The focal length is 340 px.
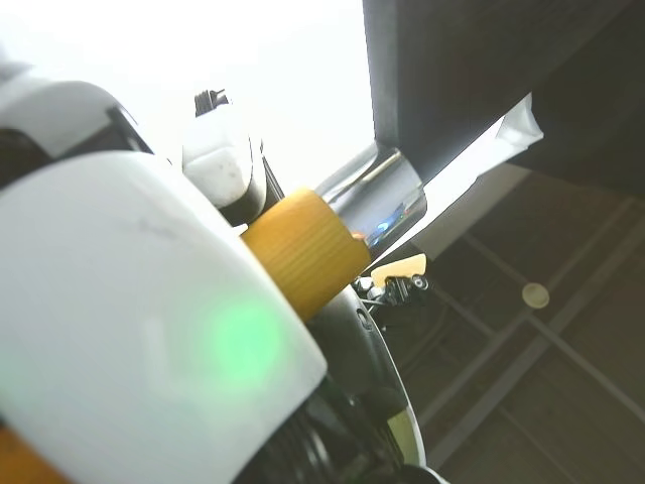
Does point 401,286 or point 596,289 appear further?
point 596,289

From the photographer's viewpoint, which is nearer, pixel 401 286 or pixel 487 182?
pixel 401 286

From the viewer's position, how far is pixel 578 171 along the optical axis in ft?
3.049

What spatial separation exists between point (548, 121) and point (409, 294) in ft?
2.334

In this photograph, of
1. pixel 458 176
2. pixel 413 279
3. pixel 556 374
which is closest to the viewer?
pixel 413 279

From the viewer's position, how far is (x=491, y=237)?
8.098 ft

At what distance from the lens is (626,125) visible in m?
0.753

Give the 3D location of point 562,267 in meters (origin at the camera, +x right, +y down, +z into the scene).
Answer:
(1.645, -0.026, 2.365)

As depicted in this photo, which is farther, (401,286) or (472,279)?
(472,279)

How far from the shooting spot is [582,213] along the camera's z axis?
2.452m

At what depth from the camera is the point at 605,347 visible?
2205 mm

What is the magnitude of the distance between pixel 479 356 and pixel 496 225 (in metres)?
0.973

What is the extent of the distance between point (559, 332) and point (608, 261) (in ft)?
2.185

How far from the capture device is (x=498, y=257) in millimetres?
2421

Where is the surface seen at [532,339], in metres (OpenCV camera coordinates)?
(1.356, 0.467, 2.258)

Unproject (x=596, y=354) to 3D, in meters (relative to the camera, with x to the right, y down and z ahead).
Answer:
(1.765, 0.563, 2.194)

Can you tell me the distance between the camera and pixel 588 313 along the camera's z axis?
2273mm

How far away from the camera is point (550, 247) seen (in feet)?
7.893

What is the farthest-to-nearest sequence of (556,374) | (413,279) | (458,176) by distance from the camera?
1. (556,374)
2. (458,176)
3. (413,279)

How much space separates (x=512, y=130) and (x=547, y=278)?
2094 millimetres

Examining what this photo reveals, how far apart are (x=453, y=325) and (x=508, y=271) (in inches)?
22.15

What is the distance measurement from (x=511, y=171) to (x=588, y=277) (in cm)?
95.2

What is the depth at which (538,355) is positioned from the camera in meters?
2.193
